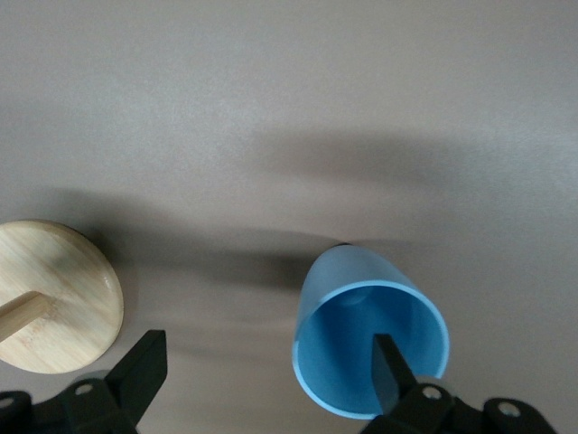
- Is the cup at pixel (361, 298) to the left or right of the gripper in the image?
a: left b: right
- b
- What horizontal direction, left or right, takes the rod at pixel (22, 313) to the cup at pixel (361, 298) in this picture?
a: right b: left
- a
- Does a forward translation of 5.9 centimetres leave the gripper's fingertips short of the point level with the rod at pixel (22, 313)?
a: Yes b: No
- a
